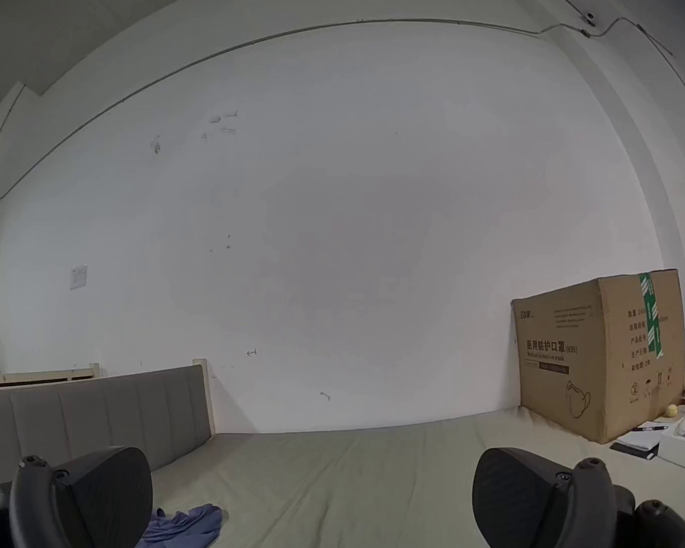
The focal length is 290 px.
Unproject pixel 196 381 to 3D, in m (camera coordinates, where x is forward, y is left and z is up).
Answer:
(1.145, 0.671, -0.484)

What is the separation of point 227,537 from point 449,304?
120.1 centimetres

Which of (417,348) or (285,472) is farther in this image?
(417,348)

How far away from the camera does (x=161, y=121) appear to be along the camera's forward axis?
167.6cm

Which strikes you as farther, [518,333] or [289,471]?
[518,333]

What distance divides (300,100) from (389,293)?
1.270 m

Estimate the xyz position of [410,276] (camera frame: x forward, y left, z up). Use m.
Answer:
(1.297, -0.313, -0.006)

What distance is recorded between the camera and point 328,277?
52.16 inches

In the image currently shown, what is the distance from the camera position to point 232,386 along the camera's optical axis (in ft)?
4.095

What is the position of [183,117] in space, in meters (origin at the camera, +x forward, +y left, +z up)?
(1.651, 1.077, 1.144)

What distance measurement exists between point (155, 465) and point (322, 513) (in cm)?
66.2

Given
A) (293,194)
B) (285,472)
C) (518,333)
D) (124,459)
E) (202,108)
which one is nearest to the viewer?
(124,459)

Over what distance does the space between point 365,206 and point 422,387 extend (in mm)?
885

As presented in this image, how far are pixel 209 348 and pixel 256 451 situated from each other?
0.591m

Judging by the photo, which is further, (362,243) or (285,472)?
(362,243)

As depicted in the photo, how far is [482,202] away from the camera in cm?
134.4

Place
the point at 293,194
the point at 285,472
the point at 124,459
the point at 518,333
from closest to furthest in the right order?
the point at 124,459
the point at 285,472
the point at 518,333
the point at 293,194

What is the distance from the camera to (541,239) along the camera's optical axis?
1.283m

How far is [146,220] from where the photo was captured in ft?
4.900

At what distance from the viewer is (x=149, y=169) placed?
62.18 inches

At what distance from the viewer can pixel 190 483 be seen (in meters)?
0.632

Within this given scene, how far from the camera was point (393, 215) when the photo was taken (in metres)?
1.363

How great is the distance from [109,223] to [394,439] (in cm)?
213.6
